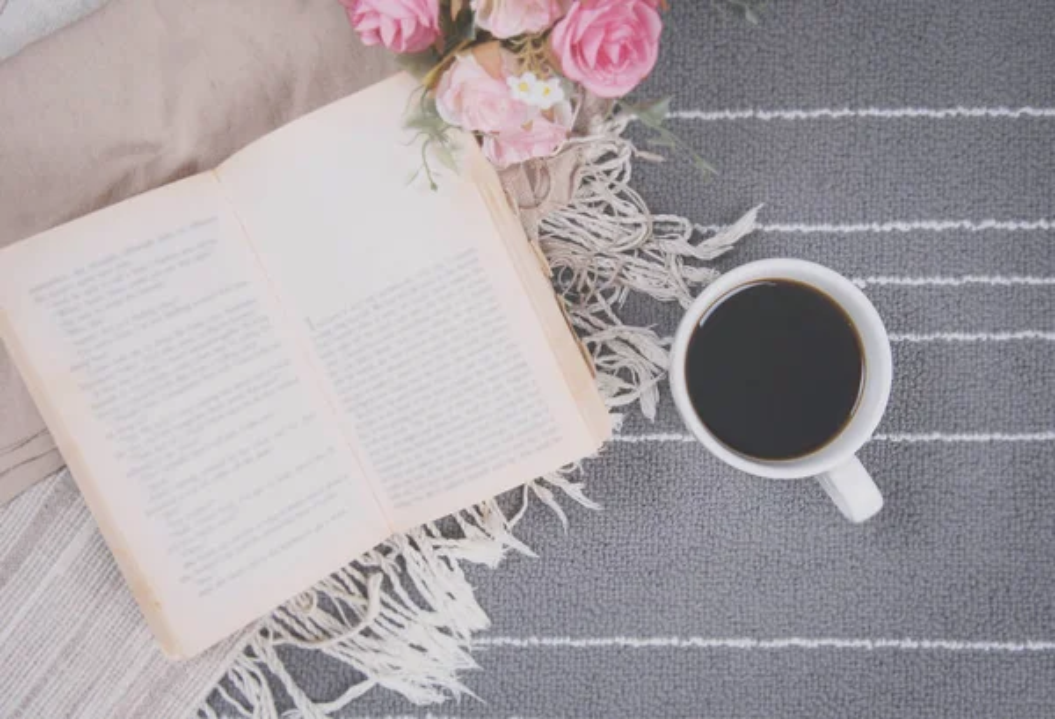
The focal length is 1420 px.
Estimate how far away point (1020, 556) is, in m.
0.663
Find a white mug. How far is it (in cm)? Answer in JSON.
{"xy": [865, 408], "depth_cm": 59.3}
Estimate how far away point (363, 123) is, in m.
0.584
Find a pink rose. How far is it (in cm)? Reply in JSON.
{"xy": [480, 97], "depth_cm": 54.2}
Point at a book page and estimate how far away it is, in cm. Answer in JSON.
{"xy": [408, 308], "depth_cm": 60.2}
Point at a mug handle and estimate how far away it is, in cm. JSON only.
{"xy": [851, 489], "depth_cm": 58.7}
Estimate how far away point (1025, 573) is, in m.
0.663
